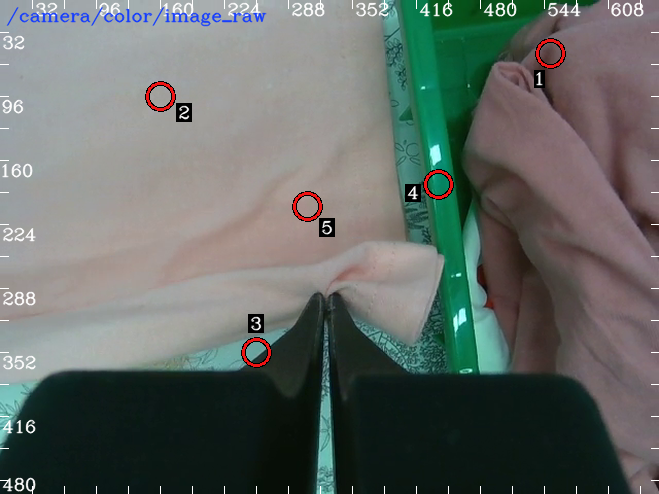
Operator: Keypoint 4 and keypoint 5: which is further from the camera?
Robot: Keypoint 5.
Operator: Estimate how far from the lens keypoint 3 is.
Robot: About 9.4 in.
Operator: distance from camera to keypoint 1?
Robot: About 5.9 in.
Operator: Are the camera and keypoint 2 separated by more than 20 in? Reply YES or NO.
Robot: NO.
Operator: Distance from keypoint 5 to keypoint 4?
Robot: About 3.3 in.
